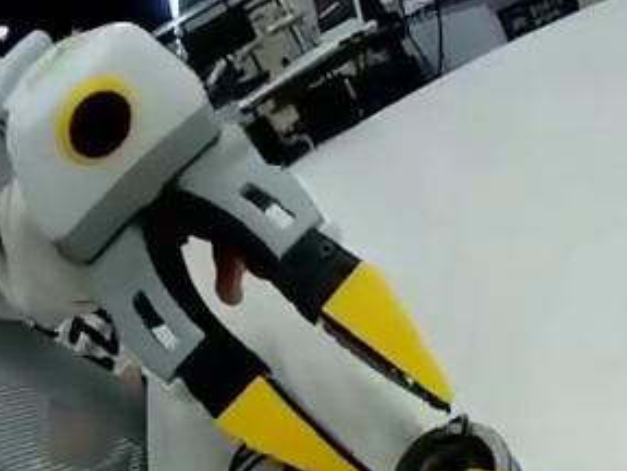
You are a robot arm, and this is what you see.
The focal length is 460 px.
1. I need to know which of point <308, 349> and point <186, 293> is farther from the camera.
point <308, 349>
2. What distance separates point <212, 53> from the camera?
about 145.9 inches
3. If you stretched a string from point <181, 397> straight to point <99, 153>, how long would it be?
about 8.2 inches
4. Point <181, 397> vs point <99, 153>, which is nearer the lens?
point <99, 153>
